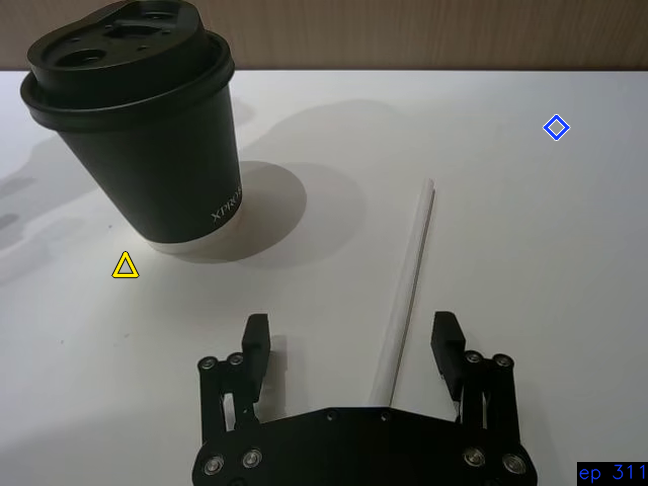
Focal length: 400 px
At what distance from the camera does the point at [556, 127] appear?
30.4 centimeters from the camera.
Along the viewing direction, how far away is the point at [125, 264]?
Depth: 23.0 centimeters.
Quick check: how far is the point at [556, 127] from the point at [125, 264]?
32.0 centimeters or so.
